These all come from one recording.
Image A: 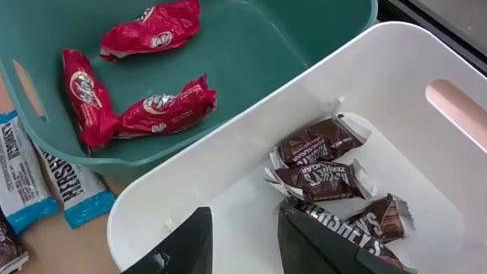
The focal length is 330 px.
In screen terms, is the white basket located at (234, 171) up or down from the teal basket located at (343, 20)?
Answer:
Down.
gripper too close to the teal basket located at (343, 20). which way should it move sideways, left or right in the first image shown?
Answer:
Left.
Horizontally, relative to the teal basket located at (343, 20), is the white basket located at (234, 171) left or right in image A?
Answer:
Left.
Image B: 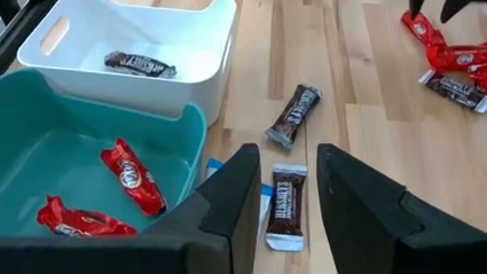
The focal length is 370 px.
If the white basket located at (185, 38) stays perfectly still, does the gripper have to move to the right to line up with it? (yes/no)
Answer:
No.
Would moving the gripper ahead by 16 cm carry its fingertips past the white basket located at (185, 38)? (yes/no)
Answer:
No.
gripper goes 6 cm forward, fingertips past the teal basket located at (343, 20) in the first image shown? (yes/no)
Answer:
No.
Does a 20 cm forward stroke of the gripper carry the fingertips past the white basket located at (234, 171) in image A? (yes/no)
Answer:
Yes.
